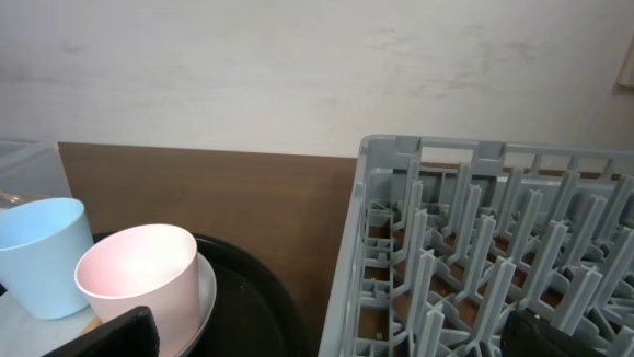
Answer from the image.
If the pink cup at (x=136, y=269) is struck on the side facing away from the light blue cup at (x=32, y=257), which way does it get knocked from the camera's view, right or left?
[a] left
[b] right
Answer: a
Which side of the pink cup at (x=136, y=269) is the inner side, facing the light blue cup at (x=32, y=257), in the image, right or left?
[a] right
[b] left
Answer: b
